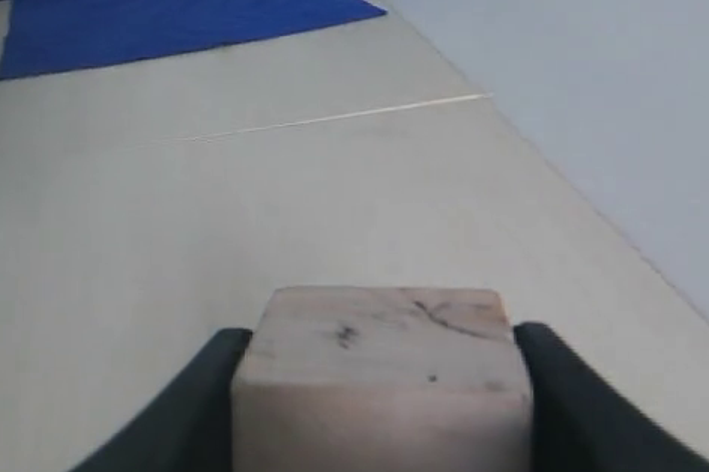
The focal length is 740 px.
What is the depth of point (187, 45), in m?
1.138
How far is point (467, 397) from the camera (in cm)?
10.2
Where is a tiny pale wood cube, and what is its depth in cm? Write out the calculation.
Pixel: (383, 400)
Edges: (233, 426), (530, 426)
Span in pixels = 530 − 233 = 297 px
Real span ≈ 4.1 cm
Depth = focal length × real span ÷ span in pixels = 740 × 4.1 ÷ 297 = 10.2 cm
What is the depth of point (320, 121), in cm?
90.2
